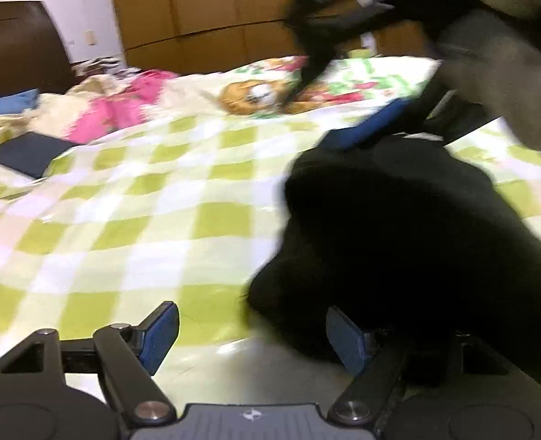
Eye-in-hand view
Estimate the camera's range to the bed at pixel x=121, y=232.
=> Its depth is about 32.9 cm.
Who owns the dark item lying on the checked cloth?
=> I can't tell from the photo who owns it.
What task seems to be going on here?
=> A gripper seems to be reaching in to handle a dark, soft-looking item.
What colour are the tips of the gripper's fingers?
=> Blue
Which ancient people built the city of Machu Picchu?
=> The Inca built Machu Picchu.
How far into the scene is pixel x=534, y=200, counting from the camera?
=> That's 30.4 cm.
